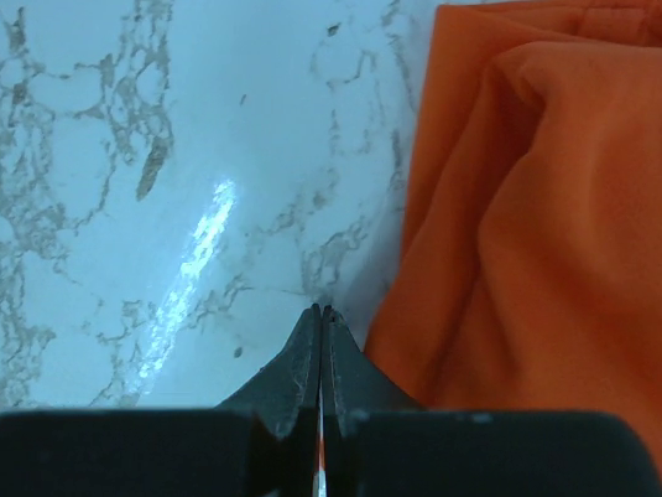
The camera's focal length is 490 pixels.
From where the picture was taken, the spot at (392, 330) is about 0.142 m away.
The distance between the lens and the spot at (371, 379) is 0.091 m.
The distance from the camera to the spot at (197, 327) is 0.157 m.
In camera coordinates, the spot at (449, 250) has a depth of 0.137 m.
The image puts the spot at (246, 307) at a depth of 0.155 m.
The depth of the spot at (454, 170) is 0.137 m.
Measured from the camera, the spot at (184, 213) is 0.152 m away.
